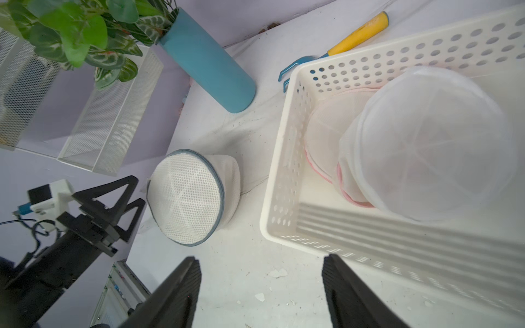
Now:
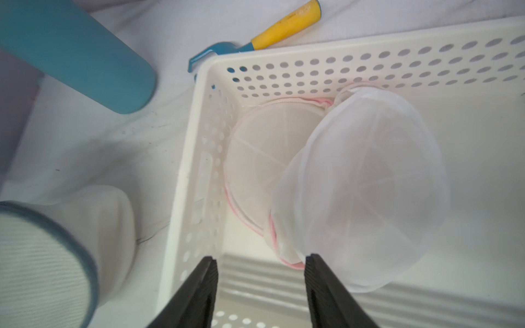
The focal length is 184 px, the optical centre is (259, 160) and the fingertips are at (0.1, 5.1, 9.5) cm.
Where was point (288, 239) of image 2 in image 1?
[350, 179]
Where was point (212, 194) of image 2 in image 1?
[295, 155]
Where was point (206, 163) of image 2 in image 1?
[293, 133]
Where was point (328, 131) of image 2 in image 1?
[382, 101]
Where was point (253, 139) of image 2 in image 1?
[326, 120]
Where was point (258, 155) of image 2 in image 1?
[331, 131]
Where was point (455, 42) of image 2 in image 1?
[505, 21]
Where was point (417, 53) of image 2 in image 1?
[469, 36]
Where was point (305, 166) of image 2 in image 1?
[361, 129]
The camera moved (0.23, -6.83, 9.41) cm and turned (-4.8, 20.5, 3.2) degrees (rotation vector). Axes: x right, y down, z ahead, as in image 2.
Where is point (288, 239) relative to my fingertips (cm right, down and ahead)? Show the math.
Match in image 1: (350, 179)
Lens distortion: small
Corrected for the turn = (350, 179) rotated by (4.8, -20.5, -3.2) degrees = (278, 159)
Disparity in y = 159 − 239 = -80 px
Pixels from centre = 159 − 160 = -1 px
Depth = (focal length × move down − pixels from centre × move ahead) / disparity = (184 × (-6.83) − (-1) × 9.41) / (-80) = (-1256.72 − (-9.41)) / (-80) = -1247.31 / (-80) = 15.6 cm
Right of the camera ≈ 2.5 cm
Down from the camera ≈ 6.2 cm
Offset = (right, down, depth) − fingertips = (2.5, 6.2, 15.6) − (0.1, 5.1, 9.5) = (2.4, 1.1, 6.1) cm
If I closed now, would that point be between the fingertips? no
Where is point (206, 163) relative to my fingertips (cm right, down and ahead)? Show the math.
Match in image 1: (293, 133)
Lens distortion: small
Corrected for the turn = (293, 133) rotated by (4.8, -20.5, -3.2) degrees = (224, 117)
Disparity in y = 117 − 163 = -46 px
Pixels from centre = 117 − 160 = -43 px
Depth = (focal length × move down − pixels from centre × move ahead) / disparity = (184 × (-6.83) − (-43) × 9.41) / (-46) = (-1256.72 − (-404.63)) / (-46) = -852.09 / (-46) = 18.5 cm
Right of the camera = (x − centre x) × depth / focal length = (206 − 259) × 18.5 / 184 = -5.3 cm
Down from the camera = (y − centre y) × depth / focal length = (163 − 160) × 18.5 / 184 = 0.3 cm
Offset = (right, down, depth) − fingertips = (-5.3, 0.3, 18.5) − (0.1, 5.1, 9.5) = (-5.4, -4.8, 9.0) cm
If I closed now, would that point be between the fingertips? no
